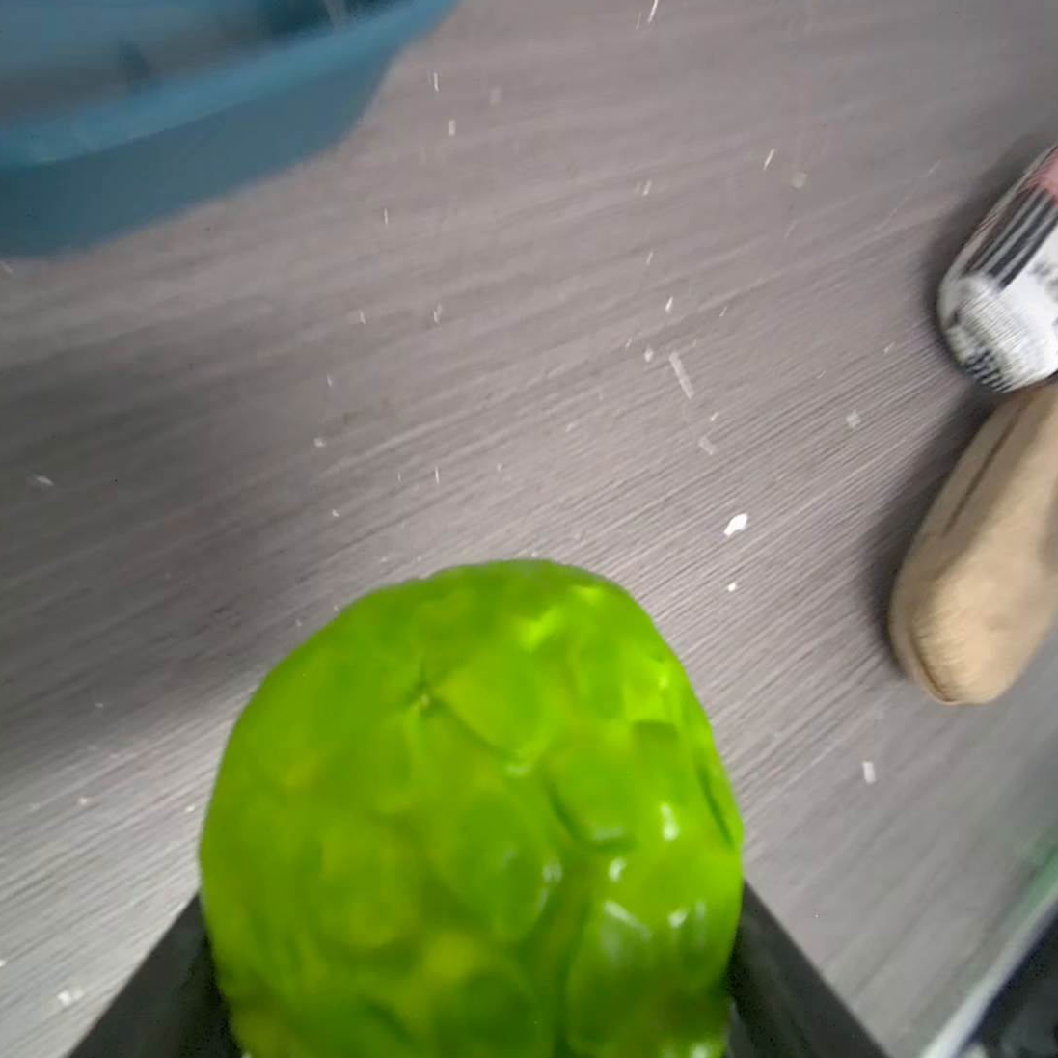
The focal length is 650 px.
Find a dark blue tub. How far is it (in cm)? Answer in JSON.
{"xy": [33, 91], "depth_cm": 15.9}
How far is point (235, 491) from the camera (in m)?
0.174
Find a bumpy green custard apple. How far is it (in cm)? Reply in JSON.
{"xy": [471, 858], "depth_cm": 6.2}
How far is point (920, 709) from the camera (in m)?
0.281
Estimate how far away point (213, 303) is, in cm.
17.5
